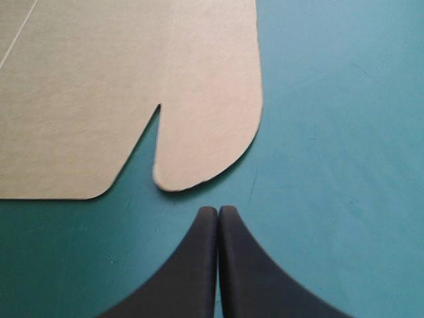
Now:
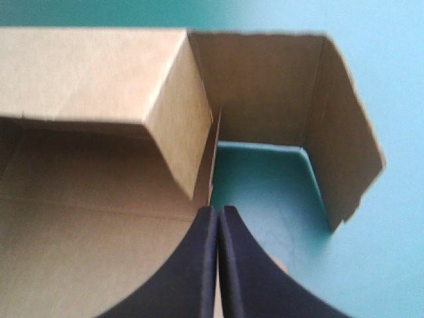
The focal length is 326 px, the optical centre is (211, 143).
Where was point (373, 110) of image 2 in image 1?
out of view
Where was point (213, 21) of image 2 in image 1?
out of view
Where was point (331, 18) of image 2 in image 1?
out of view
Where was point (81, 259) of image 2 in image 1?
out of view
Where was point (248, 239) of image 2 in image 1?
on the gripper
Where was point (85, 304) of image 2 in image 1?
out of view
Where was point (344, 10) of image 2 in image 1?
out of view
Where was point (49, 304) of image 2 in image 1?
out of view
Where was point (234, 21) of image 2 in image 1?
out of view
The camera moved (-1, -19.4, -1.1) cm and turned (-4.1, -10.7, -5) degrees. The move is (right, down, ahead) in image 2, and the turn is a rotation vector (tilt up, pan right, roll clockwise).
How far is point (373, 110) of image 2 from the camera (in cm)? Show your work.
In image 1: out of view, so can't triangulate
Depth ≈ 40.5 cm
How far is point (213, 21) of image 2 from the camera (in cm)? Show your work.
In image 1: out of view, so can't triangulate
Depth ≈ 51.0 cm
